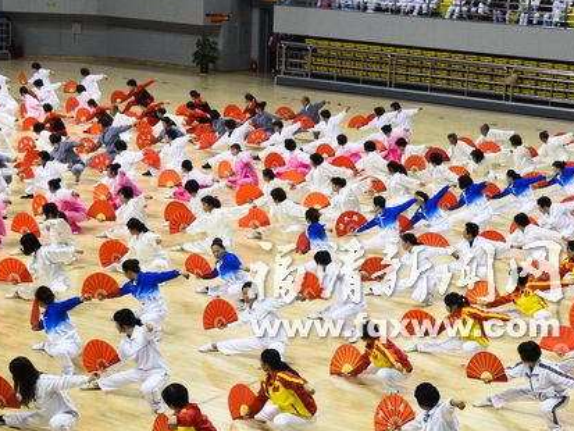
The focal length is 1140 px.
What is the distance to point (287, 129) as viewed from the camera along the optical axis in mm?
19591

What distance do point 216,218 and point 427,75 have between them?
51.3 feet

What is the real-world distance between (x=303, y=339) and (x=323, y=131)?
962 centimetres

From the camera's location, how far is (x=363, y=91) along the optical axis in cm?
2937

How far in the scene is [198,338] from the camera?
11412mm

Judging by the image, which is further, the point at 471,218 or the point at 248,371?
the point at 471,218

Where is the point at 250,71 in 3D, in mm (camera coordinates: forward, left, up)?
(33231, 1002, 4095)

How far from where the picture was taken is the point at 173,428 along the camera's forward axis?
806 centimetres

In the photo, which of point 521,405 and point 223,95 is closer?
point 521,405

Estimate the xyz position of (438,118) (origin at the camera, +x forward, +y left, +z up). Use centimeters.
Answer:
(2567, -341, 218)

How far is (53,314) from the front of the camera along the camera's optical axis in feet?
33.5

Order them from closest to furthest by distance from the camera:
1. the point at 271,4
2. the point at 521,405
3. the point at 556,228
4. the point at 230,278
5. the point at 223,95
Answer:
the point at 521,405, the point at 230,278, the point at 556,228, the point at 223,95, the point at 271,4

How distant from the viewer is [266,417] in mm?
9176

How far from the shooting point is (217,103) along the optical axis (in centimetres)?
2635

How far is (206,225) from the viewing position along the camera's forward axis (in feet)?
47.4

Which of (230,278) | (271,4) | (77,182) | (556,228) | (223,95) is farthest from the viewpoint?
(271,4)

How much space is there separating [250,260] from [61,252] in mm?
2461

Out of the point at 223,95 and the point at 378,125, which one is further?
the point at 223,95

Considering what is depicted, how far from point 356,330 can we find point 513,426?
2.68m

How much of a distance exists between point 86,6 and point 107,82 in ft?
15.6

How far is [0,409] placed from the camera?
377 inches

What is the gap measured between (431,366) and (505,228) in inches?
222

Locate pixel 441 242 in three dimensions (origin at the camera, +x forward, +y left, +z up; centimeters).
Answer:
(1366, -186, -32)
